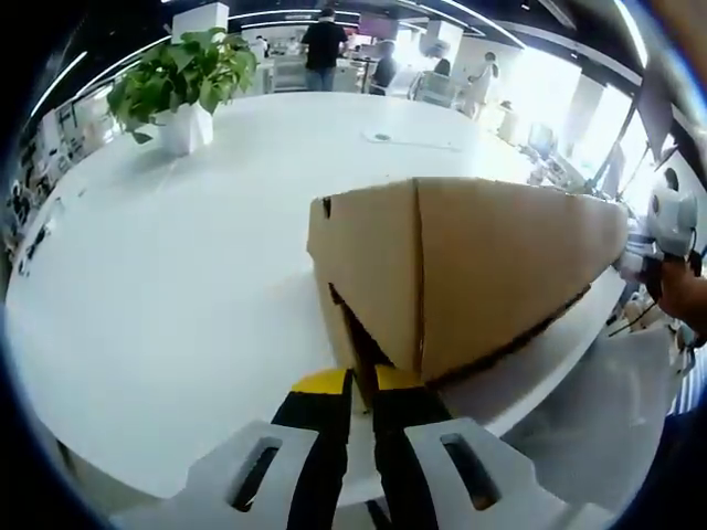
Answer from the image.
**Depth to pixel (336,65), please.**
about 205.0 centimetres

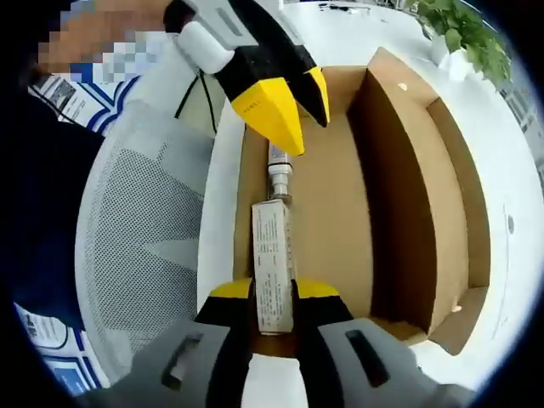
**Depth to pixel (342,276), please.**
about 17.6 centimetres

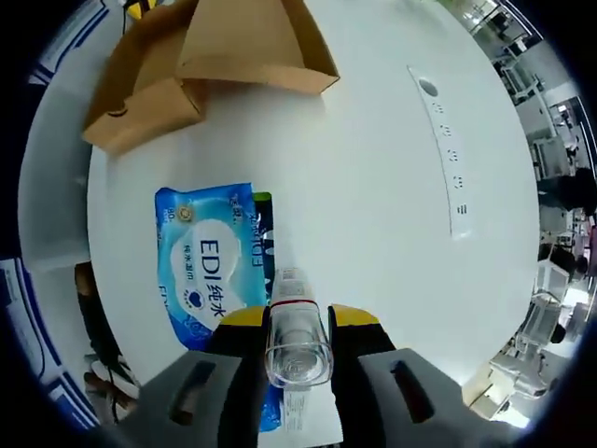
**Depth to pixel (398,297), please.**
about 21.4 centimetres

